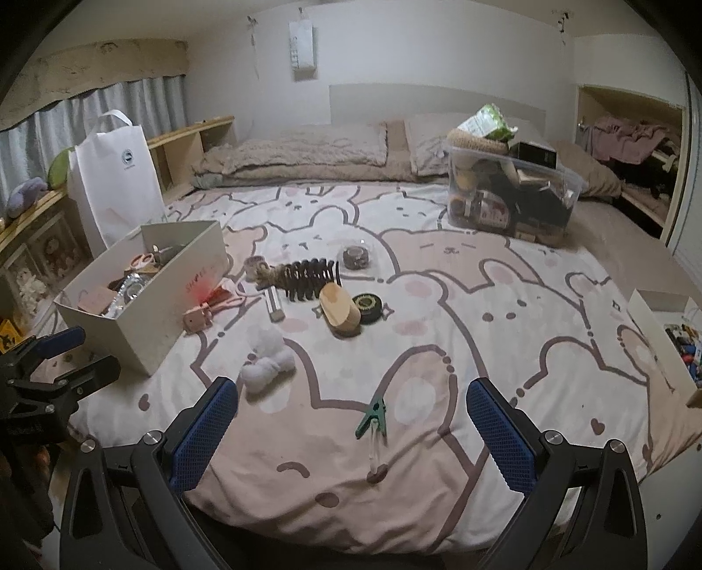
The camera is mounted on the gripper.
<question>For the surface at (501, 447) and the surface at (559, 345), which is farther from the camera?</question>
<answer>surface at (559, 345)</answer>
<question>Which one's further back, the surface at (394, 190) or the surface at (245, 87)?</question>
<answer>surface at (245, 87)</answer>
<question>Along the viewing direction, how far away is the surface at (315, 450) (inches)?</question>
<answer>9.6</answer>
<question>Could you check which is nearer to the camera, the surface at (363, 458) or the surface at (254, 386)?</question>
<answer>surface at (363, 458)</answer>
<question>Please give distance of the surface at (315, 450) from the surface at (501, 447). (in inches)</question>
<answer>8.6</answer>
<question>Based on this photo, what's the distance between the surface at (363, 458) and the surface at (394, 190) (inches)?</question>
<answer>30.7</answer>
